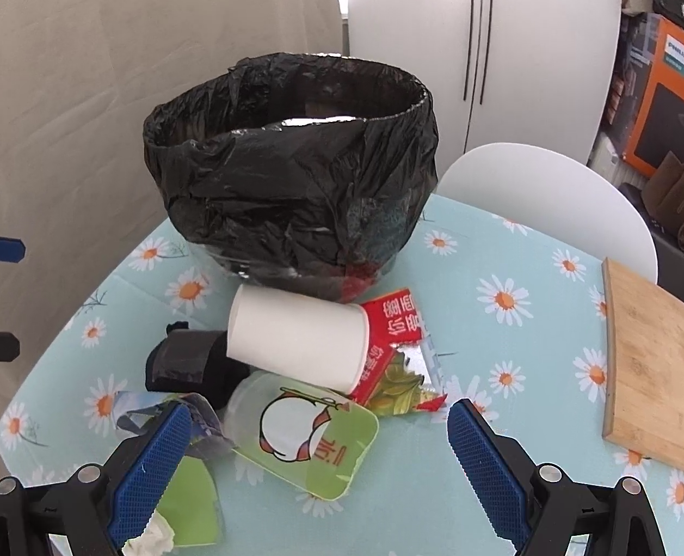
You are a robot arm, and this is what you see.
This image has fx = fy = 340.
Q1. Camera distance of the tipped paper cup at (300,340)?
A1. I'd estimate 21.8 cm.

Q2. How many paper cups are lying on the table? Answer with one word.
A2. One

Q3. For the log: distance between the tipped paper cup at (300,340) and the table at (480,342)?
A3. The distance is about 17.6 cm.

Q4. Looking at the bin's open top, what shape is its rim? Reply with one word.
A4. Round

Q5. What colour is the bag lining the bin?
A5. Shiny black

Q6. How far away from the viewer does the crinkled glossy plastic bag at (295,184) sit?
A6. Looks like 17.5 cm.

